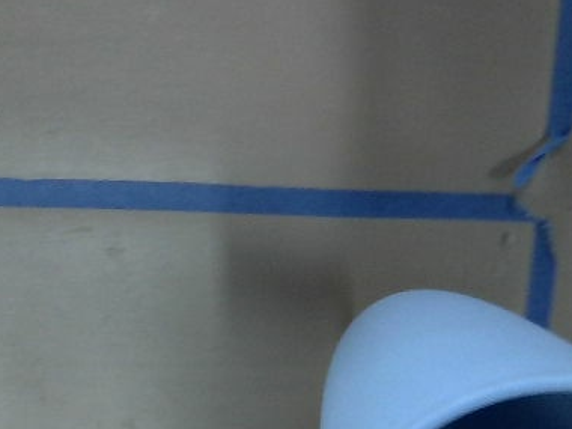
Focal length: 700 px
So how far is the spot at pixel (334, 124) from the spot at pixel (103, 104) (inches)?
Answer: I get 3.2 in.
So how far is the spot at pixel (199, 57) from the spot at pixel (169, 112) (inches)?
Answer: I get 0.8 in.
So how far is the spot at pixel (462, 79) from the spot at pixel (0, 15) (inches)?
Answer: I get 6.3 in.
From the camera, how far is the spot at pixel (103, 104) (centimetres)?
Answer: Roughly 24.4 cm.
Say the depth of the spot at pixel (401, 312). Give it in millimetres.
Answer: About 207 mm.
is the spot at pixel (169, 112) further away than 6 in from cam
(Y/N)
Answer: Y
